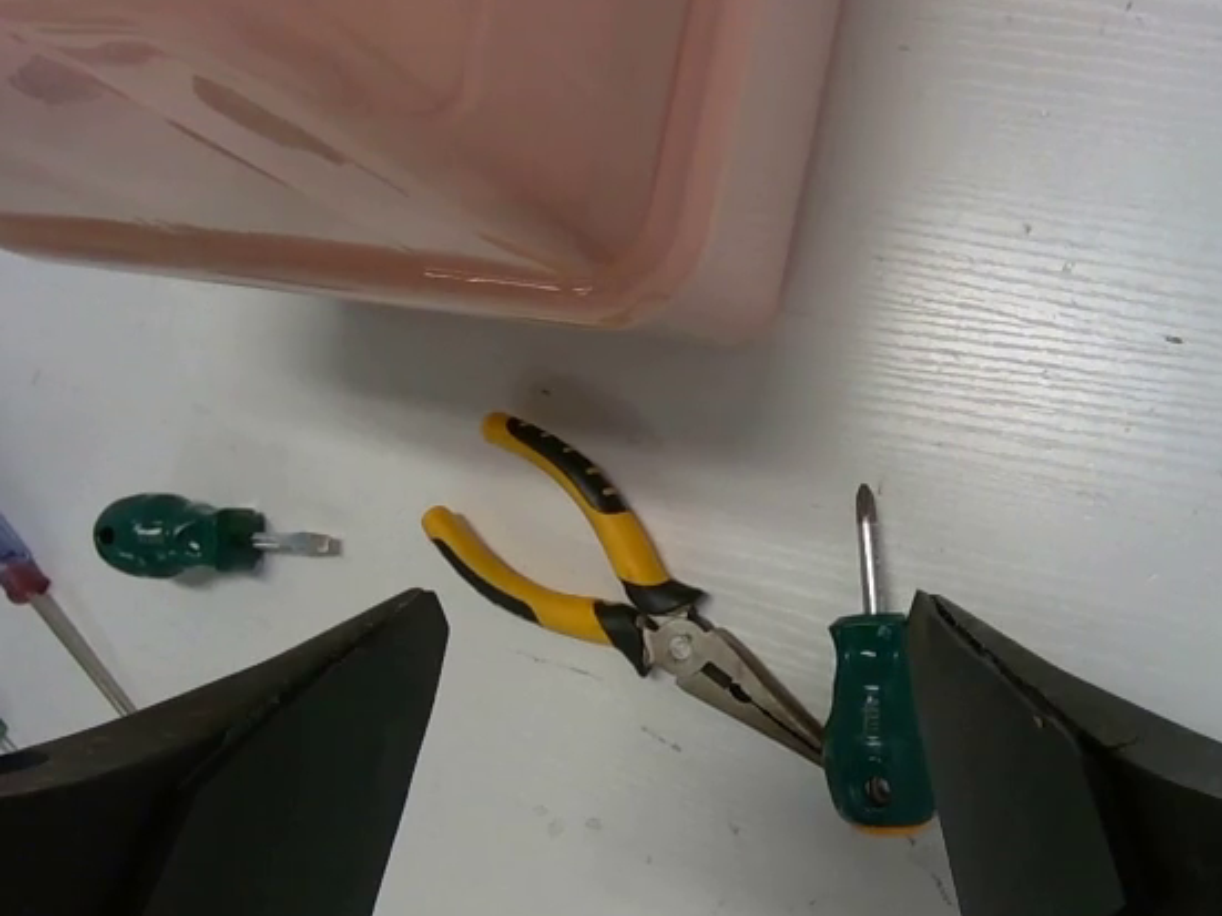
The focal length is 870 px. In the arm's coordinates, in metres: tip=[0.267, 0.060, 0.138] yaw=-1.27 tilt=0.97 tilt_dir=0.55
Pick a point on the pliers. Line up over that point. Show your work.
Pliers: at (657, 626)
Spot straight below the gripper: (828, 588)
Error right in the image ≈ -0.052 m
Error up in the image ≈ -0.013 m
Image right, in the arm's axes = (cos(yaw), sin(yaw)) = (cos(-1.27), sin(-1.27)) = (0.296, -0.955)
Image up, in the arm's axes = (-sin(yaw), cos(yaw)) = (0.955, 0.296)
Move = error right × image right + error up × image up = -0.052 × (0.296, -0.955) + (-0.013) × (0.955, 0.296) = (-0.028, 0.046) m
Target = tip + move = (0.267, 0.060) + (-0.028, 0.046) = (0.239, 0.106) m
Distance to move = √((-0.028)² + 0.046²) = 0.054 m
Lined up before the move (within 0.02 m)? 0.054 ≥ 0.02, so no
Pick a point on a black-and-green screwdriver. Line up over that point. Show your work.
Black-and-green screwdriver: at (874, 761)
Spot straight below the gripper: (828, 588)
Error right in the image ≈ 0.019 m
Error up in the image ≈ -0.046 m
Image right, in the arm's axes = (cos(yaw), sin(yaw)) = (cos(-1.27), sin(-1.27)) = (0.296, -0.955)
Image up, in the arm's axes = (-sin(yaw), cos(yaw)) = (0.955, 0.296)
Move = error right × image right + error up × image up = 0.019 × (0.296, -0.955) + (-0.046) × (0.955, 0.296) = (-0.038, -0.032) m
Target = tip + move = (0.267, 0.060) + (-0.038, -0.032) = (0.229, 0.028) m
Distance to move = √((-0.038)² + (-0.032)²) = 0.050 m
Lined up before the move (within 0.02 m)? 0.050 ≥ 0.02, so no
